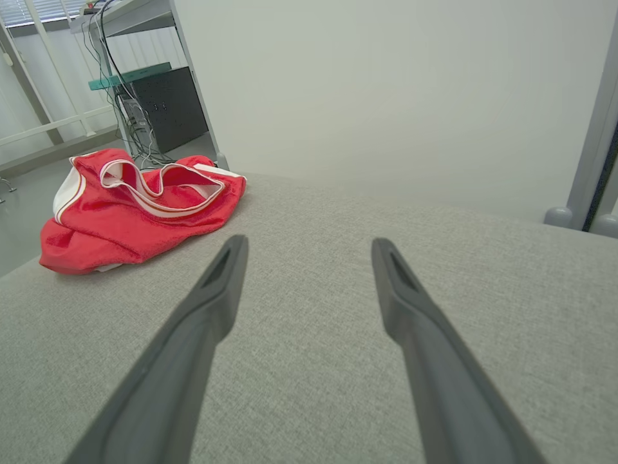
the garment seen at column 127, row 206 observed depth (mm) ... 352
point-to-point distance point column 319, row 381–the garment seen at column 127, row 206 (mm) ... 288
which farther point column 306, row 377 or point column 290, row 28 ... point column 290, row 28
